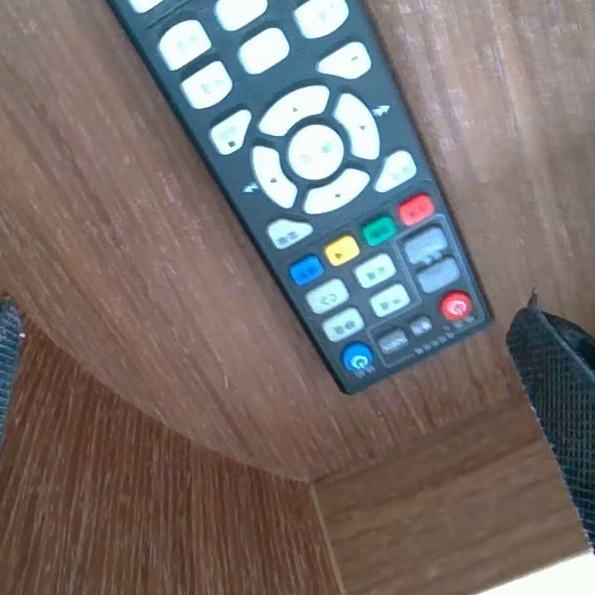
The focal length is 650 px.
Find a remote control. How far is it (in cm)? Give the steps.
Position in the image: (257, 44)
Edges: (224, 191), (396, 88)
Span in the image = √((396 - 224)² + (191 - 88)²) = 200 px
Physical span ≈ 4.7 cm
Depth = focal length × physical span / span in the image = 650 × 4.7 / 200 = 15.3 cm
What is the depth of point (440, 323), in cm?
18.4
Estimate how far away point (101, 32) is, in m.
0.159
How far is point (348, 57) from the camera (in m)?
0.150
